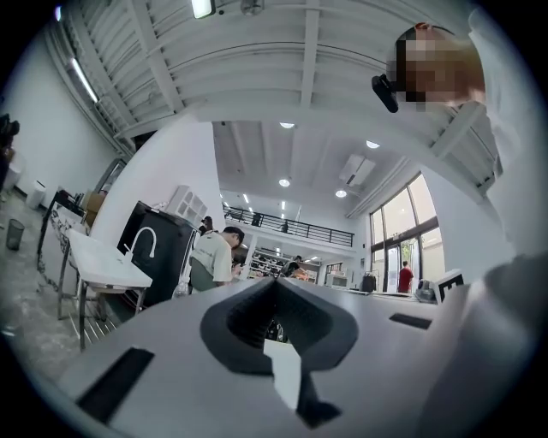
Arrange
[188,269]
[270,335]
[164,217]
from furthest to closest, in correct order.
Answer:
[188,269], [164,217], [270,335]

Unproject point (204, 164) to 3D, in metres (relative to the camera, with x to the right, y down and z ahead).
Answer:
(-1.720, -1.315, 2.845)

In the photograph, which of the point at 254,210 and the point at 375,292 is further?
the point at 254,210

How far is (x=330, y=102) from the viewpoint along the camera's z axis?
1066 mm

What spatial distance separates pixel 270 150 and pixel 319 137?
2.092m

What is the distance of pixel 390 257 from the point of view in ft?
12.209

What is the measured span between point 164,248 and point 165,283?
36.1cm

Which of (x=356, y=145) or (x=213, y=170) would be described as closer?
(x=213, y=170)

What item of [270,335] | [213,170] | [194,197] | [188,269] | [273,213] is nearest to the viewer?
[270,335]

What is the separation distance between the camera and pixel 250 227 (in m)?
6.266

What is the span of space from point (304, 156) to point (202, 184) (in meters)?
4.054

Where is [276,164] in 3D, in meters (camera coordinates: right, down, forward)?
(0.109, -2.466, 5.740)

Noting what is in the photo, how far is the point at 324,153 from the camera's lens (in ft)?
14.831

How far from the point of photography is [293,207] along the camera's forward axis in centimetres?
665.4

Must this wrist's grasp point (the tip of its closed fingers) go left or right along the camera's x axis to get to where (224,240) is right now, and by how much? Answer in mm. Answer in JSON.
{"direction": "left", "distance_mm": 396}

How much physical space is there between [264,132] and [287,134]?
0.899 metres

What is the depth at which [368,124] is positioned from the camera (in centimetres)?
100.5

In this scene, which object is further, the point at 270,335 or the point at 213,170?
the point at 213,170

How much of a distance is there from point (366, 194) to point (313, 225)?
284.3cm

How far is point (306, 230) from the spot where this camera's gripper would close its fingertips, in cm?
636.0

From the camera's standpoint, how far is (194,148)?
7.791 ft

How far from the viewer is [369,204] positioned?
5.163 meters

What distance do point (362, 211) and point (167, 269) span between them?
7196 mm

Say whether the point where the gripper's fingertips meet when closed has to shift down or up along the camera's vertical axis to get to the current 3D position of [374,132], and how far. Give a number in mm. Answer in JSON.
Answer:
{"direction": "up", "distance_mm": 992}

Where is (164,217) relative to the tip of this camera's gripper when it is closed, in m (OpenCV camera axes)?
(-1.076, -0.053, 0.939)

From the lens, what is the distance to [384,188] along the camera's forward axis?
421.6 cm

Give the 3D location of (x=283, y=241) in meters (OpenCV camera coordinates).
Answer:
(0.474, 1.135, 6.004)
